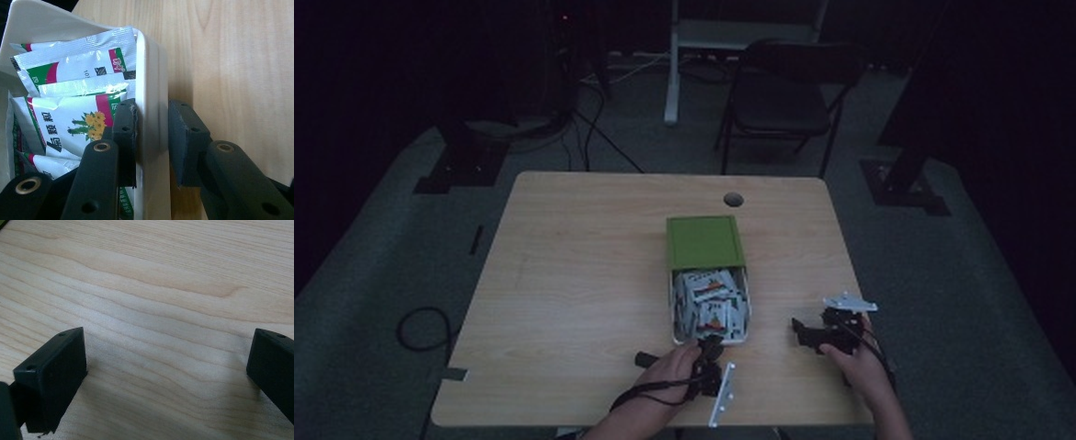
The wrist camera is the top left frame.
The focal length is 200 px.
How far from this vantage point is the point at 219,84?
0.424 feet

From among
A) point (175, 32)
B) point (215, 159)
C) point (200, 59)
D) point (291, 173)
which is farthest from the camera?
point (175, 32)

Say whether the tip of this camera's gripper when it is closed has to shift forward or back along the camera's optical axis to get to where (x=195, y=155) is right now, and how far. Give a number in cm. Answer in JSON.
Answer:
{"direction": "back", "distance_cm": 3.7}

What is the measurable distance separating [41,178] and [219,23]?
137 millimetres

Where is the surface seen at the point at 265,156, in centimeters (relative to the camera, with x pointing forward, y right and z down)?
(10.3, 5.9, 2.3)

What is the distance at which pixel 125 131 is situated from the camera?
0.074 meters

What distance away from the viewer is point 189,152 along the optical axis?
0.076 metres

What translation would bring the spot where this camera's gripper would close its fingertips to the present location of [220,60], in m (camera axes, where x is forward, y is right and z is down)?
(0.018, 0.045, -0.038)

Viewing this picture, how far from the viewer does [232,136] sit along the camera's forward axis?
0.118 metres

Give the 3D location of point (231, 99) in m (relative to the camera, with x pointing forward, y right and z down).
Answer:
(0.122, 0.050, -0.006)

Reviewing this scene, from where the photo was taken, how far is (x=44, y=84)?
5.59 inches

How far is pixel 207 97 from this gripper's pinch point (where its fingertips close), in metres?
0.046

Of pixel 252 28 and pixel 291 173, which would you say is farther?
pixel 252 28

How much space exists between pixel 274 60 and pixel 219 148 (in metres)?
0.065

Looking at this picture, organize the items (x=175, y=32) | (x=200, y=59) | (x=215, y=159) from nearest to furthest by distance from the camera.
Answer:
(x=215, y=159)
(x=200, y=59)
(x=175, y=32)

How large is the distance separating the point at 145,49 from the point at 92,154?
55mm

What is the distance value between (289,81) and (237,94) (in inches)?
1.00

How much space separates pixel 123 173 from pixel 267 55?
0.316 feet

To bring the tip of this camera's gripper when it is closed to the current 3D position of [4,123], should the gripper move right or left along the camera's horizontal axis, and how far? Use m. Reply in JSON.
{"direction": "left", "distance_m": 0.124}

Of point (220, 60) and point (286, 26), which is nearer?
point (286, 26)

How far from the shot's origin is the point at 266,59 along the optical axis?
0.110 meters

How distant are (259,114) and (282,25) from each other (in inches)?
1.84

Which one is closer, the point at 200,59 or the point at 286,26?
the point at 286,26

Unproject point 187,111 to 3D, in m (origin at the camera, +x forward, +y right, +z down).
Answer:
(0.091, 0.018, 0.001)

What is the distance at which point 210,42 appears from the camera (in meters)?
0.140

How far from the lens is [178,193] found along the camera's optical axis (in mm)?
133

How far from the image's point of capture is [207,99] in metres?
0.135
